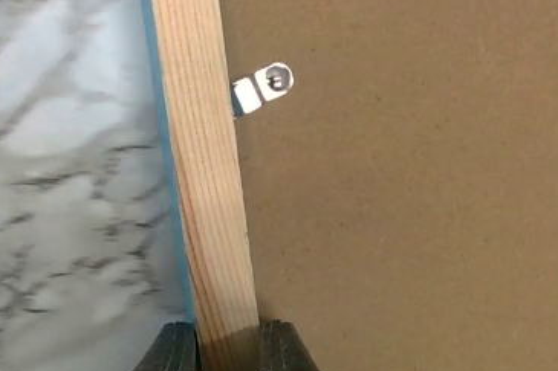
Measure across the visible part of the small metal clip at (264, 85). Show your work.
Real size: about 1.7 cm
Edge pixels: (232, 103), (291, 71)
Apparent size = sqrt((291 - 232)^2 + (103 - 71)^2) = 67 px
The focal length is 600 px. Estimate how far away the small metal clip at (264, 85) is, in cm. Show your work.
Depth = focal length * real size / apparent size = 600 * 1.7 / 67 = 15.2 cm
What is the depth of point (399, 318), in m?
0.17
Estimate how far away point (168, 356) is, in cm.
11.6
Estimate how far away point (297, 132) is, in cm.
15.4
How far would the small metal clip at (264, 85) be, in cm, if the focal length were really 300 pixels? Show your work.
Depth = focal length * real size / apparent size = 300 * 1.7 / 67 = 7.6 cm
